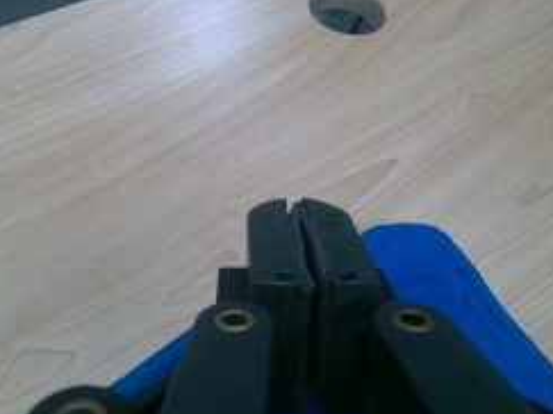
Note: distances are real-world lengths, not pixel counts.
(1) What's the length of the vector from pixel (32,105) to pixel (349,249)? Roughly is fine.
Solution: Roughly 8 inches.
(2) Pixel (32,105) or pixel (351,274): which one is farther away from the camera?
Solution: Pixel (32,105).
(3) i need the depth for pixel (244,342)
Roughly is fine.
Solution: Roughly 3 inches.
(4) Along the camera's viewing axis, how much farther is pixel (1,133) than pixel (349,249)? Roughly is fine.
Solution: Roughly 5 inches.
